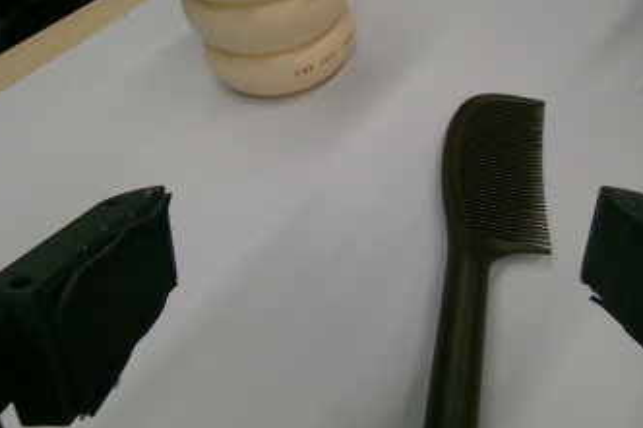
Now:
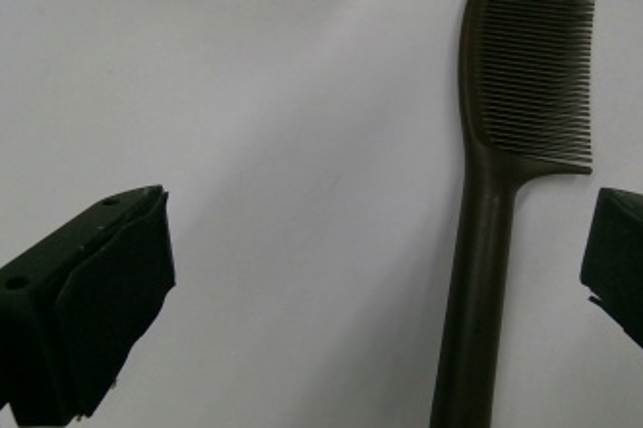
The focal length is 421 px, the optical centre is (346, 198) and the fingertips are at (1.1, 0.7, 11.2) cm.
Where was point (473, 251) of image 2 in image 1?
[455, 307]
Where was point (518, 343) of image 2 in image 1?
[498, 402]
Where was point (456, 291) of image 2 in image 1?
[441, 342]
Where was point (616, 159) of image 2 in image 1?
[572, 245]
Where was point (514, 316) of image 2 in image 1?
[493, 376]
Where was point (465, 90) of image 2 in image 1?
[447, 189]
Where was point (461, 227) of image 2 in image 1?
[445, 290]
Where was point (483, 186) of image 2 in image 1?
[463, 256]
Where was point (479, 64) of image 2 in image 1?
[458, 171]
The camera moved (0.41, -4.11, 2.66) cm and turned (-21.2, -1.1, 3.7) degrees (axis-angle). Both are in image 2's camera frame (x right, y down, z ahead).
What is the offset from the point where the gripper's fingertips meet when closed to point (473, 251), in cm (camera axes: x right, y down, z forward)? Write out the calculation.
Same point in image 1: (455, 307)
Lens distortion: small
With the camera's turn undone = (455, 307) rotated by (21.2, 1.1, -3.7) degrees = (463, 142)
Shift in y = 142 − 251 = -109 px
Pixels from centre = 142 − 198 = -56 px
Depth = (focal length × move down − pixels from centre × move ahead) / shift = (421 × (-4.11) − (-56) × 2.66) / (-109) = (-1730.31 − (-148.96)) / (-109) = -1581.35 / (-109) = 14.5 cm
Right of the camera = (x − centre x) × depth / focal length = (473 − 346) × 14.5 / 421 = 4.4 cm
Down from the camera = (y − centre y) × depth / focal length = (251 − 198) × 14.5 / 421 = 1.8 cm
From the fingertips = (right, down, depth) − fingertips = (4.4, 1.8, 14.5) − (1.1, 0.7, 11.2) = (3.3, 1.1, 3.3) cm
If I closed now, would that point be between the fingertips? no
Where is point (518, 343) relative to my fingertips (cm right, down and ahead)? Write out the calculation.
Same point in image 1: (498, 402)
Lens distortion: small
With the camera's turn undone = (498, 402) rotated by (21.2, 1.1, -3.7) degrees = (499, 224)
Shift in y = 224 − 343 = -119 px
Pixels from centre = 224 − 198 = 26 px
Depth = (focal length × move down − pixels from centre × move ahead) / shift = (421 × (-4.11) − 26 × 2.66) / (-119) = (-1730.31 − 69.16) / (-119) = -1799.47 / (-119) = 15.1 cm
Right of the camera = (x − centre x) × depth / focal length = (518 − 346) × 15.1 / 421 = 6.2 cm
Down from the camera = (y − centre y) × depth / focal length = (343 − 198) × 15.1 / 421 = 5.2 cm
From the fingertips = (right, down, depth) − fingertips = (6.2, 5.2, 15.1) − (1.1, 0.7, 11.2) = (5.1, 4.5, 3.9) cm
If I closed now, would that point be between the fingertips? no
